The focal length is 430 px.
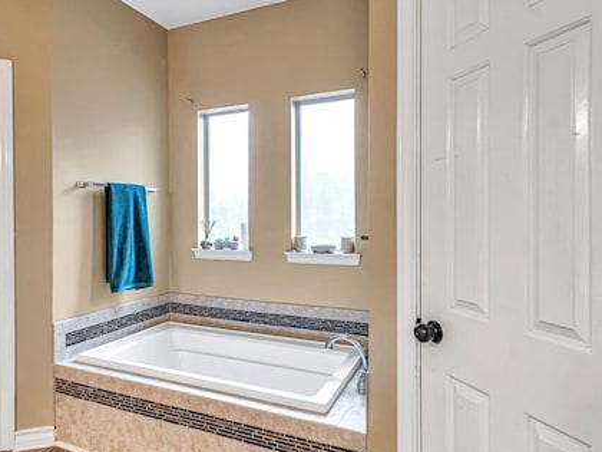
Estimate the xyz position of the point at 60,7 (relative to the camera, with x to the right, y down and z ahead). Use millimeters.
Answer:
(-1364, -1236, 2319)

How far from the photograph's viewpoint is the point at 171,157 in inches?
125

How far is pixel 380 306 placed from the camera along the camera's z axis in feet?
4.89

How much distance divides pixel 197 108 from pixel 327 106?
0.97 metres

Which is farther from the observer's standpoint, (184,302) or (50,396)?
(184,302)

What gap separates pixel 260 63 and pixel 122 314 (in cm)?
191

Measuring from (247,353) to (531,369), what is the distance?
2.04 meters

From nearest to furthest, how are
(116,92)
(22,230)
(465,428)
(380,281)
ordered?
1. (465,428)
2. (380,281)
3. (22,230)
4. (116,92)

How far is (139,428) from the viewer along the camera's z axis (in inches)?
82.6

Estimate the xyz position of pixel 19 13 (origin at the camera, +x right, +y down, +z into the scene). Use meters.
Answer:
(-1.53, -1.15, 2.20)

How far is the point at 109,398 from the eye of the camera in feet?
7.12

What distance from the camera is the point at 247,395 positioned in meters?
1.93

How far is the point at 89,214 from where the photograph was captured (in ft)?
8.40

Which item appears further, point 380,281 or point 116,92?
point 116,92

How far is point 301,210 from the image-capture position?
2.92m

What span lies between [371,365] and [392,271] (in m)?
0.35

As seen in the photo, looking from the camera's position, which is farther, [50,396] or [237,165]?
[237,165]

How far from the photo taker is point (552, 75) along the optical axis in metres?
0.92

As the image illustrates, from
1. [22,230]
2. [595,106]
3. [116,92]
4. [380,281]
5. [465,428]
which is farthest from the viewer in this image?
[116,92]

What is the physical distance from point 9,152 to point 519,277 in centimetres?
239

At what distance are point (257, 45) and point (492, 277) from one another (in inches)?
93.9

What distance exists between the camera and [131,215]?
8.90 feet

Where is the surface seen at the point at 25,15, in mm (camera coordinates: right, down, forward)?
(-1500, -1144, 2208)
